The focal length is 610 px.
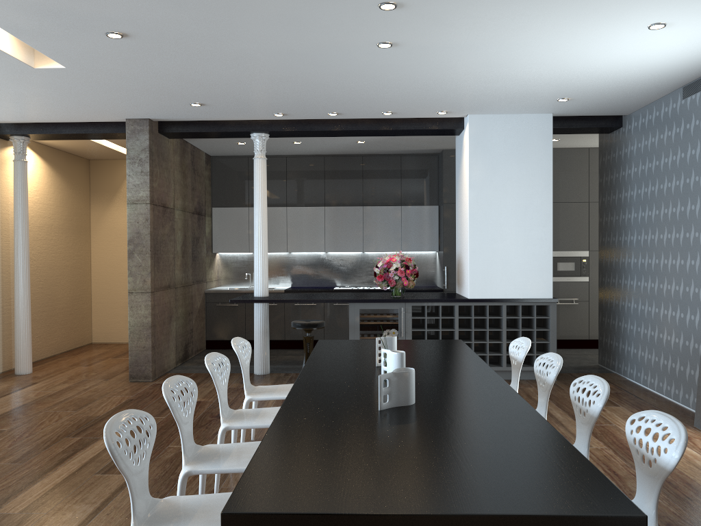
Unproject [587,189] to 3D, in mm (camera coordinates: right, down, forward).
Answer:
(3503, -1090, 8991)

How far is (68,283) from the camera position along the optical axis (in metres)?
9.17

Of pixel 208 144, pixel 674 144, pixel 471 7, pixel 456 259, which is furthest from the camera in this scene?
pixel 208 144

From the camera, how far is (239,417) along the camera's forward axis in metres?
3.83

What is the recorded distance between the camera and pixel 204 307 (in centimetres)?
915

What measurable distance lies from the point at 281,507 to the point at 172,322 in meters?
6.23

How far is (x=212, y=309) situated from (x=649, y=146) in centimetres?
624

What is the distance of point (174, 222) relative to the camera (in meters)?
7.77

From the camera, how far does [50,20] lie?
397cm

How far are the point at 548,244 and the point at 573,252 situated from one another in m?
2.48

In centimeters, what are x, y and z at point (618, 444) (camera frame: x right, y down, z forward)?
(203, 137, 461)

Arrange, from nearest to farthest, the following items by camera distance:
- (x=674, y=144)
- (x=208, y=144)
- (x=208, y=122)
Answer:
1. (x=674, y=144)
2. (x=208, y=122)
3. (x=208, y=144)

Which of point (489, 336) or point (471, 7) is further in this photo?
point (489, 336)

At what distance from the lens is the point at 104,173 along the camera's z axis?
9.86 m

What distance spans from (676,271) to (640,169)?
133 centimetres

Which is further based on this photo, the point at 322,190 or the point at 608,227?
the point at 322,190

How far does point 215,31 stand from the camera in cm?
418

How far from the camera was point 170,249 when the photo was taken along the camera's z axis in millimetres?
7581

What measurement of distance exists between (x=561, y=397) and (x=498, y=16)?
3.81 m

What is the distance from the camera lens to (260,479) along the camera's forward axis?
6.47 ft

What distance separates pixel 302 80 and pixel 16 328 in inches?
189

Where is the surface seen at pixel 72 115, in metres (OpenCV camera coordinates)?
(-3.07, -1.63, 6.71)

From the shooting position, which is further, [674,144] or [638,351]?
[638,351]
